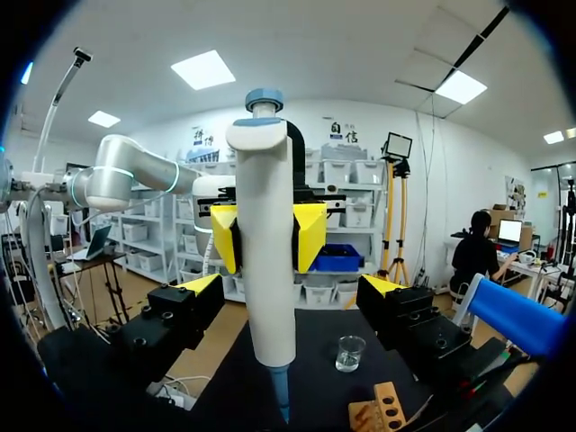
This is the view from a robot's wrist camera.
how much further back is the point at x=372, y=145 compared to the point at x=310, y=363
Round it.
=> 1.8 m
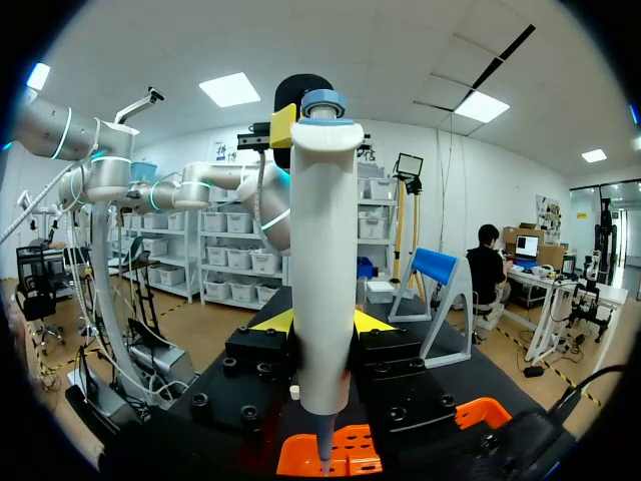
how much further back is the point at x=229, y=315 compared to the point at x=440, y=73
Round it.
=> 0.8 m
